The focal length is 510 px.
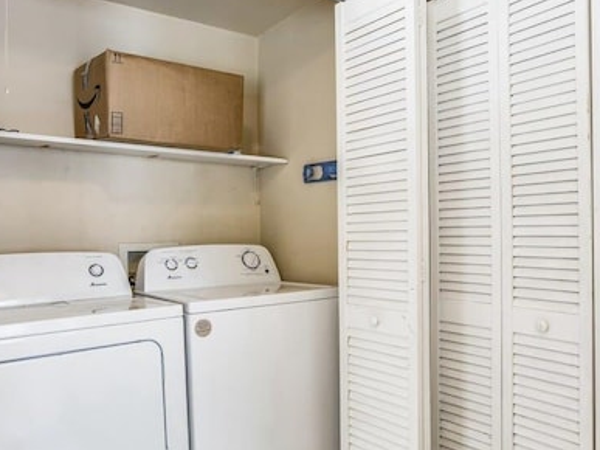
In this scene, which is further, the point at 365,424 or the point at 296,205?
the point at 296,205

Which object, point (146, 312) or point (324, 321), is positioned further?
point (324, 321)

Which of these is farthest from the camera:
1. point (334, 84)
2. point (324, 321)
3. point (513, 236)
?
point (334, 84)

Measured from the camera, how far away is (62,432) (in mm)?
1526

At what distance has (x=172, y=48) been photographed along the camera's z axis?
2.69m

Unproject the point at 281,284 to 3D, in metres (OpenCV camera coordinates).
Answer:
(-0.09, 0.29, 2.47)

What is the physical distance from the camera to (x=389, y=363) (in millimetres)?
1819

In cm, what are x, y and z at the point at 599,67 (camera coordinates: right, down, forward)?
(88, -46, 147)

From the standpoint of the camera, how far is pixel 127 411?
1635mm

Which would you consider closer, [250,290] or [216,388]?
[216,388]

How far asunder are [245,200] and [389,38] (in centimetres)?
136

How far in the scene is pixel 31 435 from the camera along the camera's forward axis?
4.85 feet

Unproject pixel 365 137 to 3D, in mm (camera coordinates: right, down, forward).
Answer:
(245, -325, 1904)

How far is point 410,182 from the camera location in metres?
1.72

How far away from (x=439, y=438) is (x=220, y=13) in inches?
88.1

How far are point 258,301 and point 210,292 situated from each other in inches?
11.3

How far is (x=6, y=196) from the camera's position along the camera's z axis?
2232 millimetres

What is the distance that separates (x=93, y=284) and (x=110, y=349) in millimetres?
534

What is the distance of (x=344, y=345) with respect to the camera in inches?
78.7

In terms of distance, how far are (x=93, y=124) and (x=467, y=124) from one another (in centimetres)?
153

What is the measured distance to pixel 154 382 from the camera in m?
1.69

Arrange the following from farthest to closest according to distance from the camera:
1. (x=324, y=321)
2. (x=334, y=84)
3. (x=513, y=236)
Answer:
1. (x=334, y=84)
2. (x=324, y=321)
3. (x=513, y=236)

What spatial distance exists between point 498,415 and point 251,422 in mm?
885
